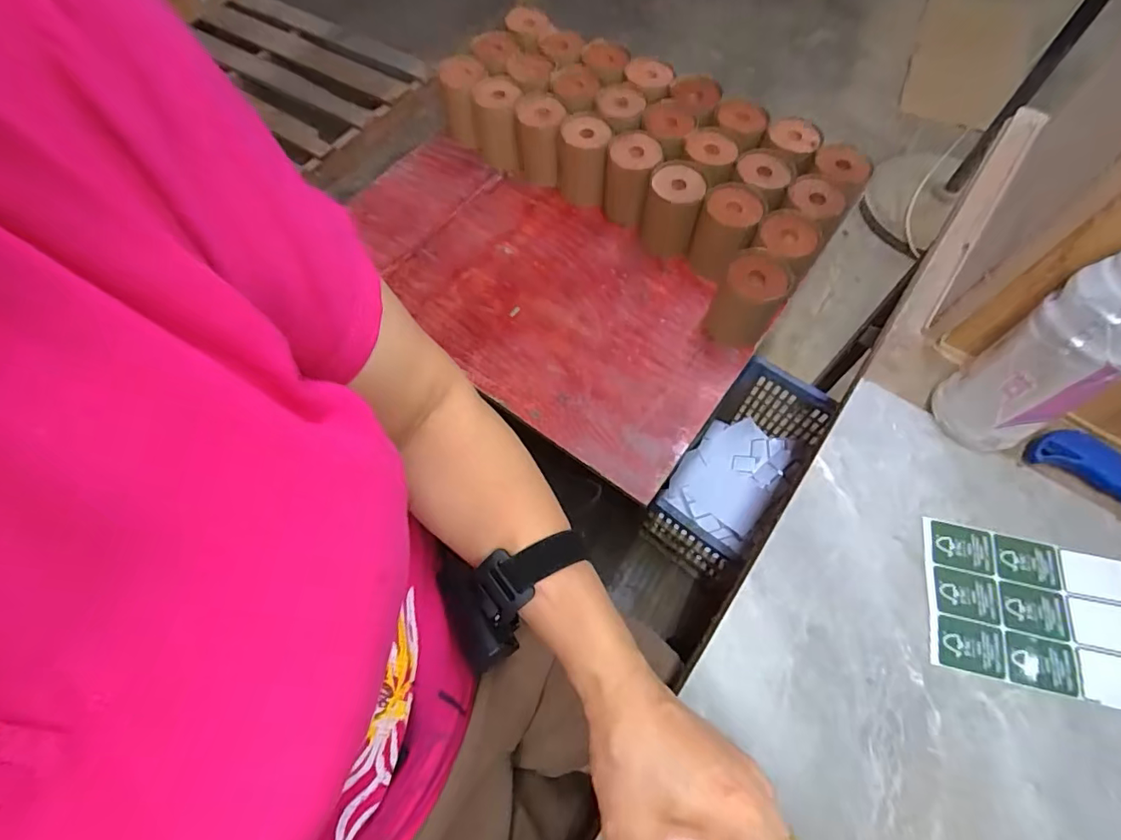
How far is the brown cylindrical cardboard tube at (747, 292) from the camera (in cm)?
72.9
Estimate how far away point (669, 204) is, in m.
0.76
